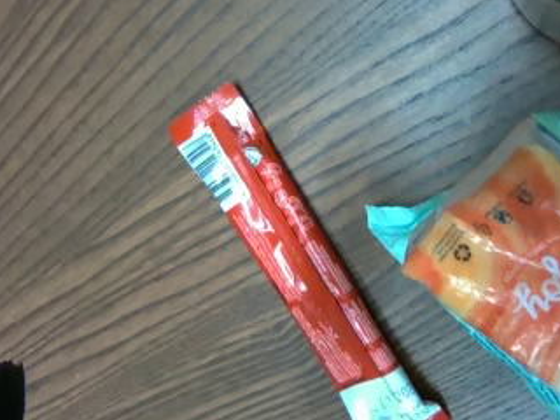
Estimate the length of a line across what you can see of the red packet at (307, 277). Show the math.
Physical size ≈ 2.7 cm
Opposite edges: (280, 295), (339, 257)
Apparent size = √((339 − 280)² + (295 − 257)²) = 70 px
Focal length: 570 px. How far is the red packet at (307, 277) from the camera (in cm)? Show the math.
Distance = focal length × physical size ÷ apparent size = 570 × 2.7 ÷ 70 = 22.0 cm
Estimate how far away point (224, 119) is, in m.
0.219
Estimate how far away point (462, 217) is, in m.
0.149
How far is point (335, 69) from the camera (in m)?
0.212
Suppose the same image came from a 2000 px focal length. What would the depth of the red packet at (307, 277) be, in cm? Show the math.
Distance = focal length × physical size ÷ apparent size = 2000 × 2.7 ÷ 70 = 77.1 cm
